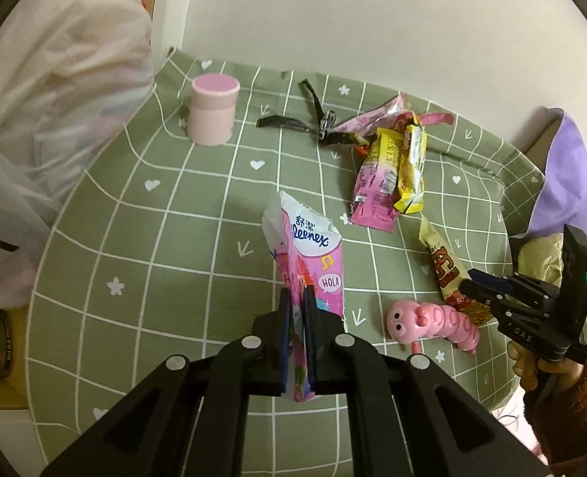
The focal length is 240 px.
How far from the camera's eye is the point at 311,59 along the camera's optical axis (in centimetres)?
24.1

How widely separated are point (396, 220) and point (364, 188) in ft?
0.196

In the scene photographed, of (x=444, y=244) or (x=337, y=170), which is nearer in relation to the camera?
(x=444, y=244)

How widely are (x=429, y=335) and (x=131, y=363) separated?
24.2 centimetres

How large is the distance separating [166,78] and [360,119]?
24.2 cm

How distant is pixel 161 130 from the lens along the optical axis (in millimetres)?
209

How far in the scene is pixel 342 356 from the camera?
7.2cm

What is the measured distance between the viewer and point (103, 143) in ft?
0.434

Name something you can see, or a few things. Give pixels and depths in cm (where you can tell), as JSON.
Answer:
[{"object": "pink jar", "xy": [214, 108], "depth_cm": 19.8}, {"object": "white plastic bag", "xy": [50, 116]}, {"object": "black clip", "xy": [322, 120], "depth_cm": 26.7}, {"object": "purple cushion", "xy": [569, 183]}, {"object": "green checked cloth", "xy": [161, 230], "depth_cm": 17.3}, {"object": "pink Kleenex tissue pack", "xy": [312, 258], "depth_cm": 13.9}]

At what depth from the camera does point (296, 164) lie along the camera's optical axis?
256 millimetres

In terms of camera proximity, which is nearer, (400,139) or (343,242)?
(343,242)

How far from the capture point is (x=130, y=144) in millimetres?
168

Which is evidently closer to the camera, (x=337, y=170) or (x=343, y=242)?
(x=343, y=242)

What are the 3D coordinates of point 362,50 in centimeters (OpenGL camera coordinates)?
(8.6, 23.3, -22.4)

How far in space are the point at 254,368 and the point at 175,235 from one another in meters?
0.140

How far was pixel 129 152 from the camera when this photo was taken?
17.2cm

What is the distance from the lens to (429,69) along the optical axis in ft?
0.745

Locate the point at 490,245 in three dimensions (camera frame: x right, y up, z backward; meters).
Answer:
(0.313, -0.011, -0.289)
